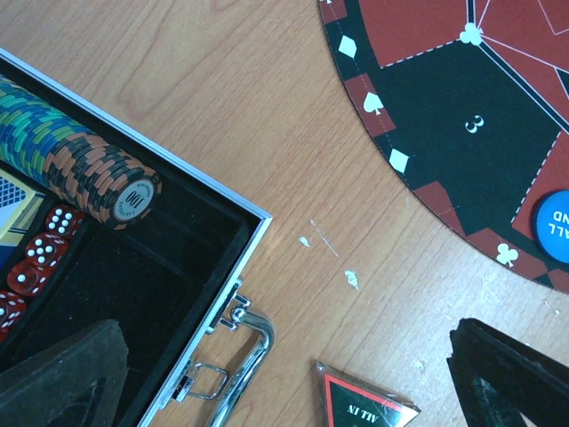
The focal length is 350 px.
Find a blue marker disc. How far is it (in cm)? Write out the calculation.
Position in the image: (552, 213)
Edges: (551, 195), (551, 256)
Size in the image = 256 − 195 = 61 px
True size ≈ 4.1 cm
Distance = focal length × true size ÷ size in the image = 350 × 4.1 ÷ 61 = 23.5 cm
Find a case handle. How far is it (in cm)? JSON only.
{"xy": [255, 320], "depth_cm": 19.6}
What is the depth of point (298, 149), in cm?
22.7
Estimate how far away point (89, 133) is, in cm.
18.7
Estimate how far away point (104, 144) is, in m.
0.185
